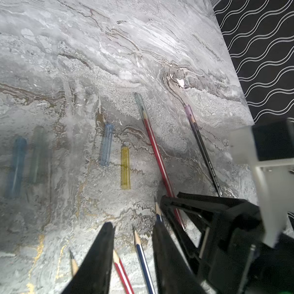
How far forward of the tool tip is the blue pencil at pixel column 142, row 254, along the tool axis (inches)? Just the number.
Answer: 1.7
